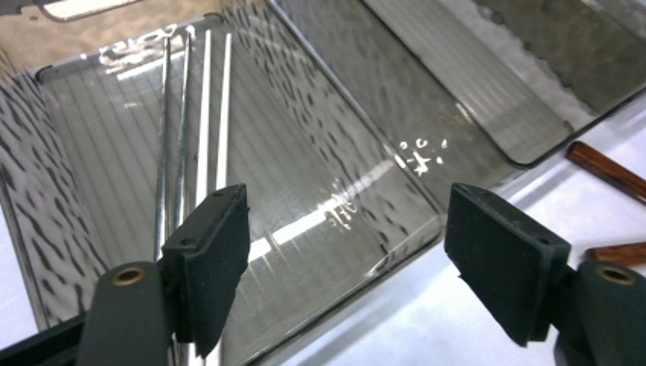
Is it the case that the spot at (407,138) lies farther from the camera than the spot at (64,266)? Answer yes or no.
Yes
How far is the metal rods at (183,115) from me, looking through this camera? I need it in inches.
9.4 inches
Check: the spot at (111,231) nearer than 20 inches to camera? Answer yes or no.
Yes
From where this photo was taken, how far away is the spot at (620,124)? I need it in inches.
11.3 inches
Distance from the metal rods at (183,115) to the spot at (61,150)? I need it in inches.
3.1 inches
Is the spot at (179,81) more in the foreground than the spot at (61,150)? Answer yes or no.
No
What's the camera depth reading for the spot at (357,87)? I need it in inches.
10.0 inches
